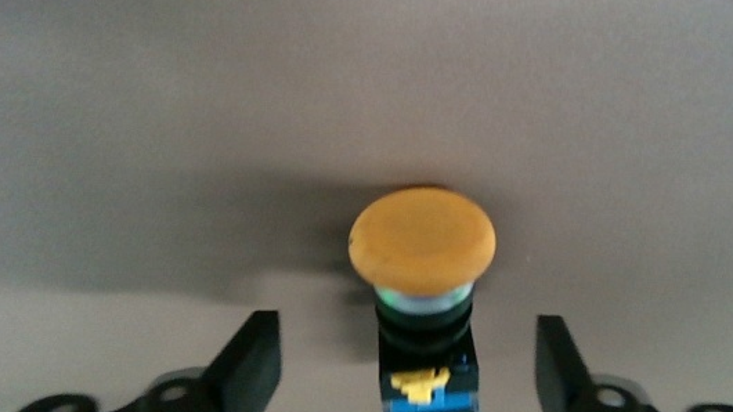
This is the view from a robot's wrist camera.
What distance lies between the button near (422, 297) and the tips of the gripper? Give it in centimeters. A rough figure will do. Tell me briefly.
The gap from the gripper tips to the button near (422, 297) is around 4 cm.
